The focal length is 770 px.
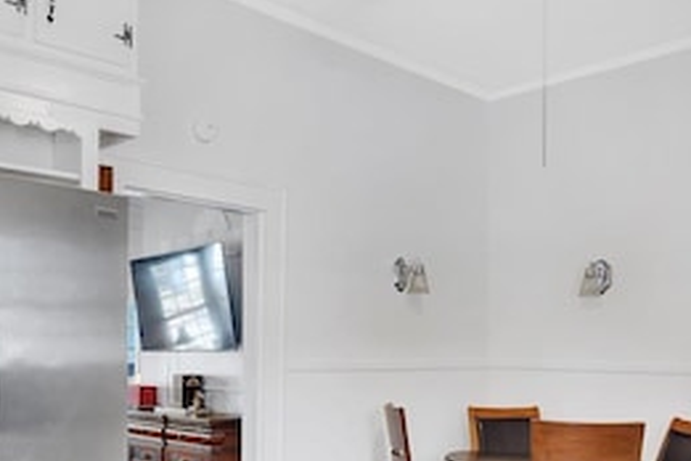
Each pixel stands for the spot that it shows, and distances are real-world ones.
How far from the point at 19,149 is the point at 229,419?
9.69ft

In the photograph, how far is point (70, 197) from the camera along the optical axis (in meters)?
2.17

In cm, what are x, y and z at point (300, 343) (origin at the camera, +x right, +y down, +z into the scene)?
(-24, 58, 385)

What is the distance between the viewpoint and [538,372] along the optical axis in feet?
16.1

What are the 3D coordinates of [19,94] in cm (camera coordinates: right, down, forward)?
(-108, -45, 246)

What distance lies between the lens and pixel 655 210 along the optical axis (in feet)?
15.3

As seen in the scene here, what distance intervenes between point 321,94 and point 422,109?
0.87m

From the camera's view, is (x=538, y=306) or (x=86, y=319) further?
(x=538, y=306)

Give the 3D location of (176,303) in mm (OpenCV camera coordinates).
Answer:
(-1326, 566, 5808)

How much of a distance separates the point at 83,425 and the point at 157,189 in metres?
1.40

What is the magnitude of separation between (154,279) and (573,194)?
9.98 feet

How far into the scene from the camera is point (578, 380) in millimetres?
4751

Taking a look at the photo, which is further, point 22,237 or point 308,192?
point 308,192

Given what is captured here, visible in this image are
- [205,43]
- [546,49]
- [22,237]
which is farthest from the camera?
[546,49]

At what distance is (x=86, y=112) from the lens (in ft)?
8.65

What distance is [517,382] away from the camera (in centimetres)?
497

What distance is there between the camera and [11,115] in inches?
95.9

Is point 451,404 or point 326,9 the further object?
point 451,404

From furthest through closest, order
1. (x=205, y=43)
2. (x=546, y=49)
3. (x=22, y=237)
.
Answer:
(x=546, y=49) > (x=205, y=43) > (x=22, y=237)

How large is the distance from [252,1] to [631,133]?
7.63 ft

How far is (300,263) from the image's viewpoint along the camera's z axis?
12.9ft

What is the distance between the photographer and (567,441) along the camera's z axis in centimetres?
309

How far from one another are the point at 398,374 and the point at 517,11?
1942 millimetres
